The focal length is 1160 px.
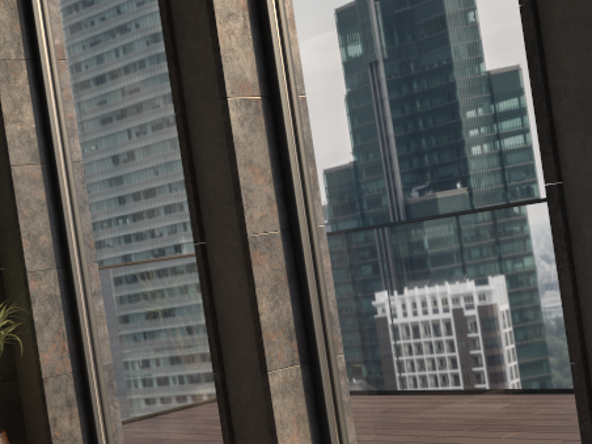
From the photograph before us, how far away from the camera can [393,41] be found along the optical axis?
15.5 feet

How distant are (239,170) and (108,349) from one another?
6.09ft

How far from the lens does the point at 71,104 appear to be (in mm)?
6448

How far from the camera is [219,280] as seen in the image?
5228mm

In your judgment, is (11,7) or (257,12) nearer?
(257,12)

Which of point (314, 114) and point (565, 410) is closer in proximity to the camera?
point (565, 410)

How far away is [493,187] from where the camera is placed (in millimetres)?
4420

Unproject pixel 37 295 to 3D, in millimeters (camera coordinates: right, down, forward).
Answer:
(-1454, 412, 6430)

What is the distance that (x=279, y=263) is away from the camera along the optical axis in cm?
512

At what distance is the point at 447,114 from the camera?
14.9 ft

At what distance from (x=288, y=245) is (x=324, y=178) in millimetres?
348

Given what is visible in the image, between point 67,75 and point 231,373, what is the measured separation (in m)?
2.18

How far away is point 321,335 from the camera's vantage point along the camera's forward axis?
16.9ft

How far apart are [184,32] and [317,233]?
1096 millimetres

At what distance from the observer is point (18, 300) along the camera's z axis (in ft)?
21.5

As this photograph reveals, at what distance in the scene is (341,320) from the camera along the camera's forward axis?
507cm

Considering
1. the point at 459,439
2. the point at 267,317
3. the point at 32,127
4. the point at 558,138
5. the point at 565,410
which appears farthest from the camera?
the point at 32,127

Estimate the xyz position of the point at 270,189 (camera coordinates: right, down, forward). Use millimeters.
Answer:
(-115, -144, 5134)

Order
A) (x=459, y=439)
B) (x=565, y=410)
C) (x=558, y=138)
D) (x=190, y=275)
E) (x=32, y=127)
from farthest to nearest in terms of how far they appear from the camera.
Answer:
(x=32, y=127), (x=190, y=275), (x=459, y=439), (x=565, y=410), (x=558, y=138)

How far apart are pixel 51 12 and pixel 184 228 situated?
161cm

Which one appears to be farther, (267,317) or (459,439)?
(267,317)

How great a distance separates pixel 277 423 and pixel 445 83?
163 centimetres

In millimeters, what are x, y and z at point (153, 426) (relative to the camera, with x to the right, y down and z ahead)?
(-766, 1102, 6165)
